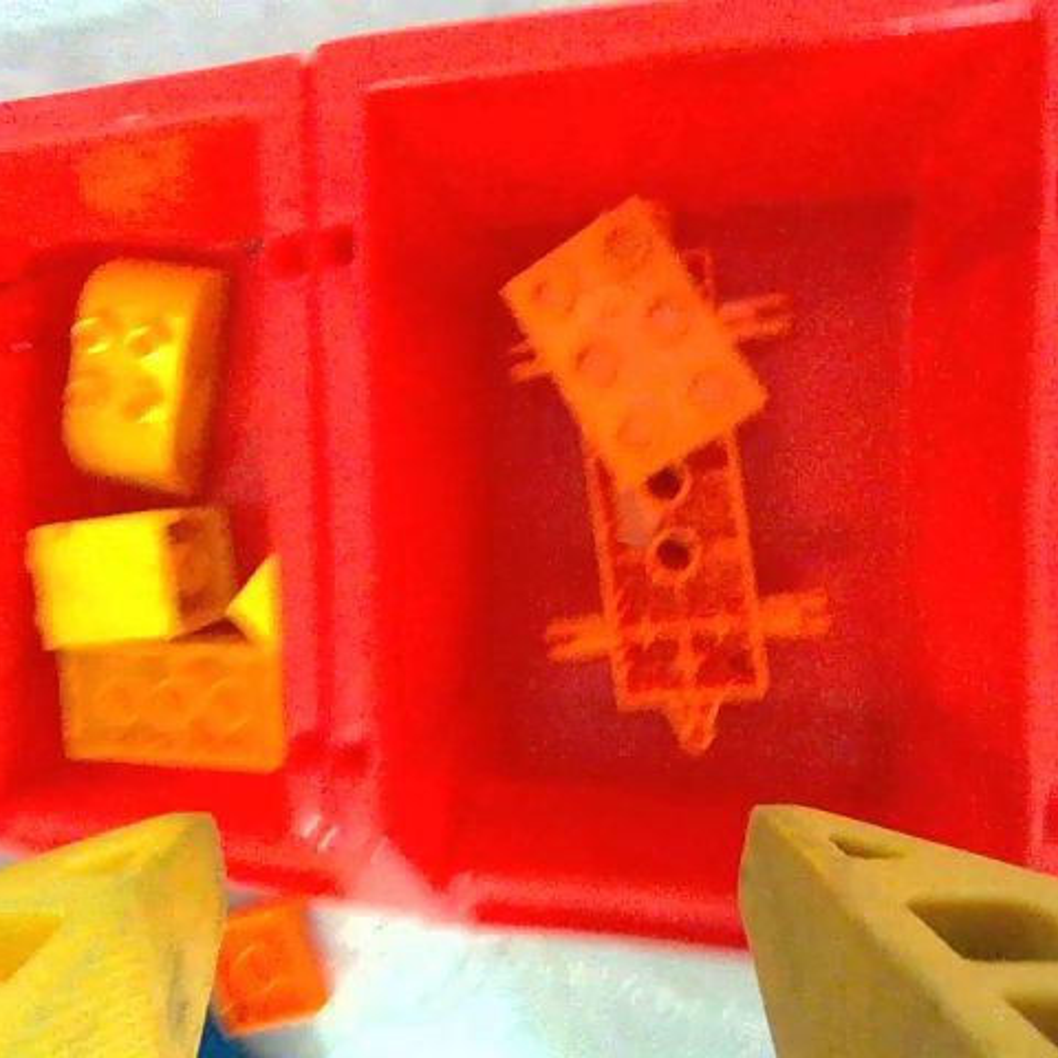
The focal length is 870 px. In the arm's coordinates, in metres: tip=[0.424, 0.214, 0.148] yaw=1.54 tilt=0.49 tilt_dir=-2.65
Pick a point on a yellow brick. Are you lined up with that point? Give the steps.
Yellow brick: at (146, 574)
Spot straight below the gripper: (597, 668)
Gap right in the image ≈ -0.110 m
Gap up in the image ≈ 0.021 m
Image right, in the arm's axes = (cos(yaw), sin(yaw)) = (cos(1.54), sin(1.54)) = (0.031, 1.000)
Image up, in the arm's axes = (-sin(yaw), cos(yaw)) = (-1.000, 0.031)
Move = gap right × image right + gap up × image up = -0.110 × (0.031, 1.000) + 0.021 × (-1.000, 0.031) = (-0.024, -0.109) m
Goal = tip + move = (0.424, 0.214) + (-0.024, -0.109) = (0.400, 0.105) m
Distance to move = √((-0.024)² + (-0.109)²) = 0.112 m
Lined up (within 0.02 m)? 0.112 ≥ 0.02, so no
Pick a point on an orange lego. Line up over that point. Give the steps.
Orange lego: at (655, 380)
Spot straight below the gripper: (597, 668)
Gap right in the image ≈ 0.014 m
Gap up in the image ≈ 0.060 m
Image right, in the arm's axes = (cos(yaw), sin(yaw)) = (cos(1.54), sin(1.54)) = (0.031, 1.000)
Image up, in the arm's axes = (-sin(yaw), cos(yaw)) = (-1.000, 0.031)
Move = gap right × image right + gap up × image up = 0.014 × (0.031, 1.000) + 0.060 × (-1.000, 0.031) = (-0.060, 0.016) m
Goal = tip + move = (0.424, 0.214) + (-0.060, 0.016) = (0.364, 0.230) m
Distance to move = √((-0.060)² + 0.016²) = 0.062 m
Already lined up (within 0.02 m)? 0.062 ≥ 0.02, so no
